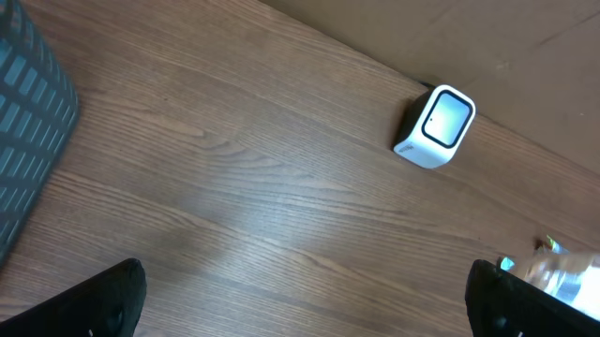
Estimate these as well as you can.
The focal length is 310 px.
range to the point at 427,250	21.5 in.
the point at 113,163 distance to camera	16.6 in.
the point at 531,66 range from camera	19.1 in.
distance from camera to the point at 346,120	21.2 in.
3D distance between the point at 531,66 and the point at 346,120	12.0 in.
the point at 227,56 camera range	19.4 in.
